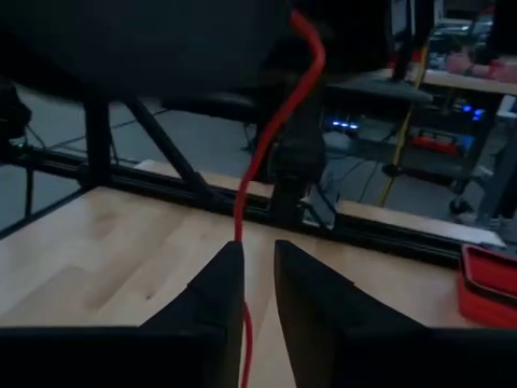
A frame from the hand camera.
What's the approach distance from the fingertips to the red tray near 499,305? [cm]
23.5
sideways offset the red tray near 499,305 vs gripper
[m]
right by 0.306
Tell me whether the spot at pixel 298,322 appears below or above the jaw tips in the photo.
below
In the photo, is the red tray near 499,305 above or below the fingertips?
below
